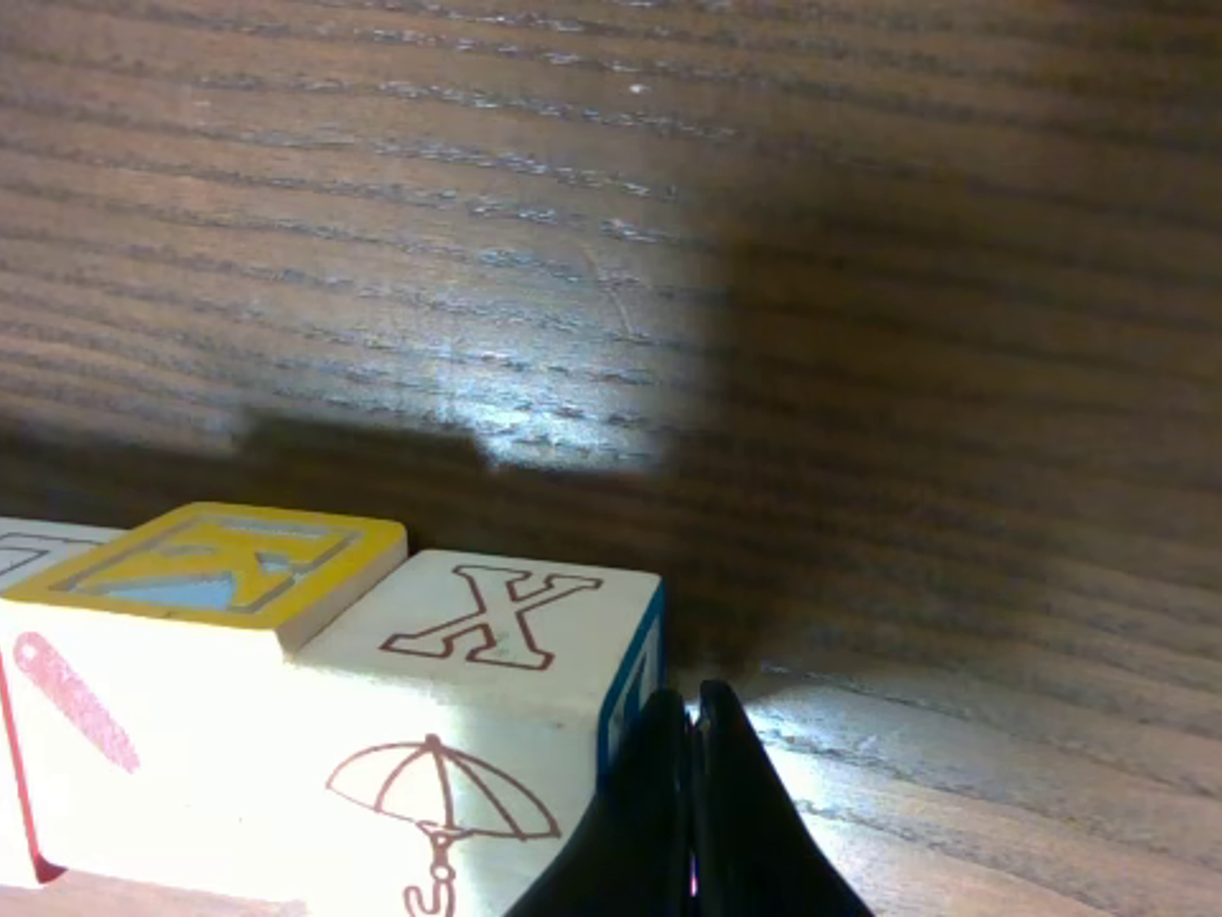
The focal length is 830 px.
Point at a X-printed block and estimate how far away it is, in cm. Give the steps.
Position in the image: (472, 683)
Edges: (291, 725), (615, 750)
Apparent size = sqrt((615 - 291)^2 + (750 - 725)^2) = 325 px
Actual size ≈ 3.2 cm
Distance = focal length * actual size / apparent size = 830 * 3.2 / 325 = 8.2 cm
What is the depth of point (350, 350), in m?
0.096
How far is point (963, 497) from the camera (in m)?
0.091
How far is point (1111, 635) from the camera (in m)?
0.093
